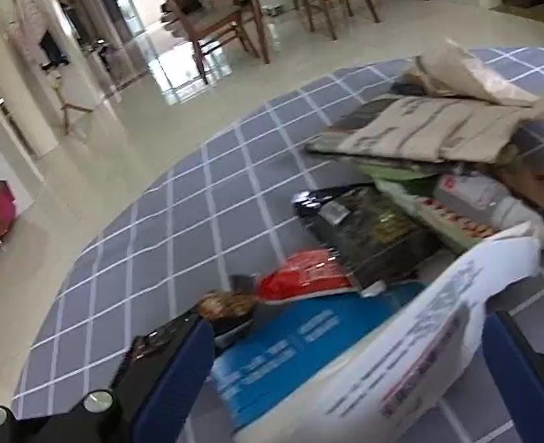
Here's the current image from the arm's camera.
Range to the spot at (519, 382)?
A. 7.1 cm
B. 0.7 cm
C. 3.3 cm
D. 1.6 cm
A
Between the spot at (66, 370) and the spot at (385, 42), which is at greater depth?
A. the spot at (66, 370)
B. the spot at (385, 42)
B
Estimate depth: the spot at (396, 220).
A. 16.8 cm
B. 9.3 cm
A
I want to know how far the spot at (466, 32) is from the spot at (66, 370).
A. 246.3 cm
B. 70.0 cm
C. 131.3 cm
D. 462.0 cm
A
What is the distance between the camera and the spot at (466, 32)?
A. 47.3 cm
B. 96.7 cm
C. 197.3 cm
C
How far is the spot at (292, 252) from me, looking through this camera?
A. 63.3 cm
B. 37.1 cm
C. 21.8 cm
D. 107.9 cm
C
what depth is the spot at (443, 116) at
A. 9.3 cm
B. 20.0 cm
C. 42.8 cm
B
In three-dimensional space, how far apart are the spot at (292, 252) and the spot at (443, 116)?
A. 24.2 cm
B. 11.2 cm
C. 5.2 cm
B
